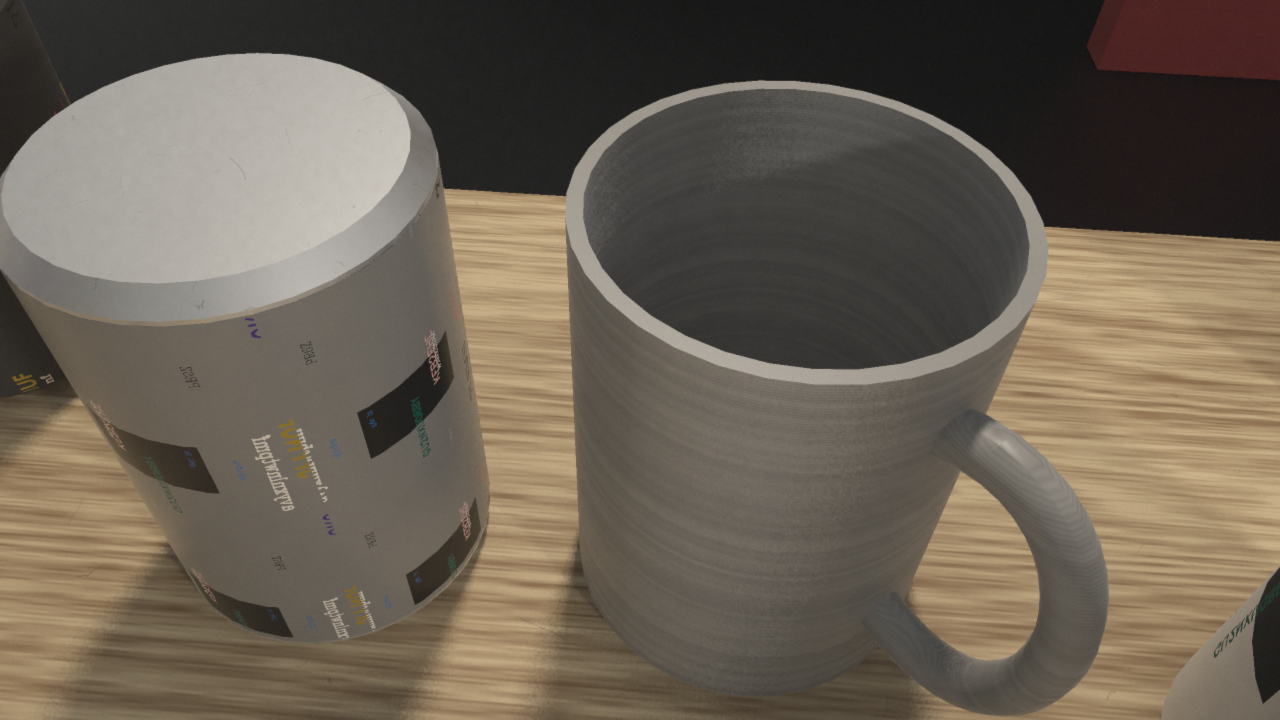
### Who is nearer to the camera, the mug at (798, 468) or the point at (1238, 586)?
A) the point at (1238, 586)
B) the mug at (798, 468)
B

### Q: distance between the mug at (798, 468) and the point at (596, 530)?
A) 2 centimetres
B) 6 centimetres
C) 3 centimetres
B

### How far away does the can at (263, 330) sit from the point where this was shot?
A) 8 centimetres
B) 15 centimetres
B

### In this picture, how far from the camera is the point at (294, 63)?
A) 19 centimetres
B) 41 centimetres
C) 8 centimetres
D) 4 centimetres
A

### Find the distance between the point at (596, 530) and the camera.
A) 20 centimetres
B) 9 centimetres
A

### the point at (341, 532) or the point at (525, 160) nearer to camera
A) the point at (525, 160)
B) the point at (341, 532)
B

